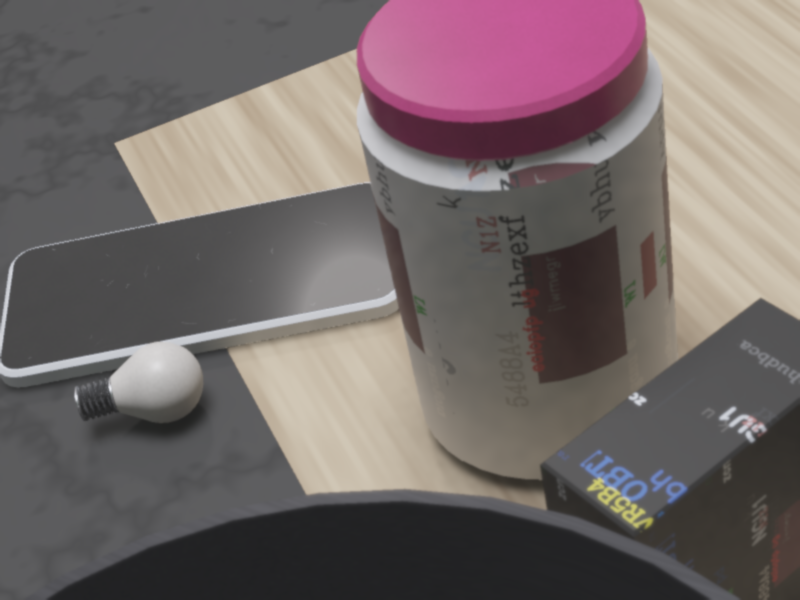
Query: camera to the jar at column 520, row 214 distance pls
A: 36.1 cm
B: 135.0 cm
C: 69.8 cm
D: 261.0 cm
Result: A
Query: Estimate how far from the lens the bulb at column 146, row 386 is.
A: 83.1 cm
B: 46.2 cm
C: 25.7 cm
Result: B
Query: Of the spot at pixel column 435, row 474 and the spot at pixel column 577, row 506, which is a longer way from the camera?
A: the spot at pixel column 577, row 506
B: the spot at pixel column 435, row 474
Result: B
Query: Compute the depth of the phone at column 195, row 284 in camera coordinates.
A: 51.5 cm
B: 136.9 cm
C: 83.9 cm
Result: A
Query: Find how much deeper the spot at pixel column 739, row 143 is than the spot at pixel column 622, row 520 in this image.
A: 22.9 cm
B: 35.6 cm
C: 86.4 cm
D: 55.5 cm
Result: A
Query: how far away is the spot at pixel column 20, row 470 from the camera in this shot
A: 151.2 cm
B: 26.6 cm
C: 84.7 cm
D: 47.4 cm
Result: D
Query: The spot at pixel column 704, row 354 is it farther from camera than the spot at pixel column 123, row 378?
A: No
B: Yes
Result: A
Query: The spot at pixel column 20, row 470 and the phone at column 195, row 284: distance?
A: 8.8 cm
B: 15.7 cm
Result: A
